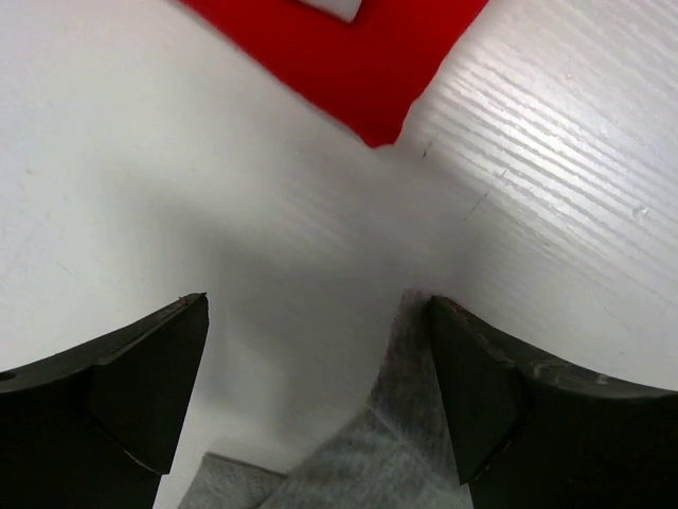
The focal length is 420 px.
[INFO] distance from camera to the spot at pixel (222, 196): 15.8 cm
[INFO] the spot at pixel (178, 350) depth from viewpoint: 12.3 cm
[INFO] the spot at pixel (406, 85) to the spot at pixel (222, 196) dist: 8.6 cm
[INFO] nearest to cam (the spot at pixel (101, 489)|the spot at pixel (292, 171)): The spot at pixel (101, 489)
[INFO] the spot at pixel (311, 106) z-depth: 14.2 cm
